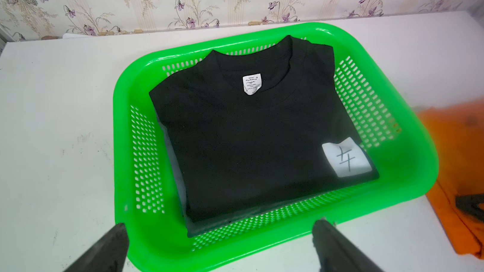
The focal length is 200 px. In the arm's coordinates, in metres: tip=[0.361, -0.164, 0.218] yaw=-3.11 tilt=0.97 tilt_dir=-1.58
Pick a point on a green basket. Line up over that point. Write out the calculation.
Green basket: pixel (406, 157)
Where the gripper would land: (215, 232)
Error right in the picture ≈ 0.240 m
Error up in the picture ≈ 0.077 m
Picture right, in the arm's axes = (cos(yaw), sin(yaw)) = (cos(-3.11), sin(-3.11)) = (-1.000, -0.032)
Picture up, in the arm's axes = (-sin(yaw), cos(yaw)) = (0.032, -1.000)
Move = error right × picture right + error up × picture up = 0.240 × (-1.000, -0.032) + 0.077 × (0.032, -1.000) = (-0.238, -0.085) m
Target = tip + move = (0.361, -0.164) + (-0.238, -0.085) = (0.123, -0.249) m
Distance to move = √((-0.238)² + (-0.085)²) = 0.253 m
Already lined up (within 0.02 m)? 0.253 ≥ 0.02, so no
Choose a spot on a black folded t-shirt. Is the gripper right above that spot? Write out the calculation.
Black folded t-shirt: pixel (250, 141)
Where the gripper would land: (215, 232)
Error right in the picture ≈ 0.049 m
Error up in the picture ≈ 0.109 m
Picture right, in the arm's axes = (cos(yaw), sin(yaw)) = (cos(-3.11), sin(-3.11)) = (-1.000, -0.032)
Picture up, in the arm's axes = (-sin(yaw), cos(yaw)) = (0.032, -1.000)
Move = error right × picture right + error up × picture up = 0.049 × (-1.000, -0.032) + 0.109 × (0.032, -1.000) = (-0.046, -0.111) m
Target = tip + move = (0.361, -0.164) + (-0.046, -0.111) = (0.315, -0.275) m
Distance to move = √((-0.046)² + (-0.111)²) = 0.120 m
Lined up (within 0.02 m)? 0.120 ≥ 0.02, so no
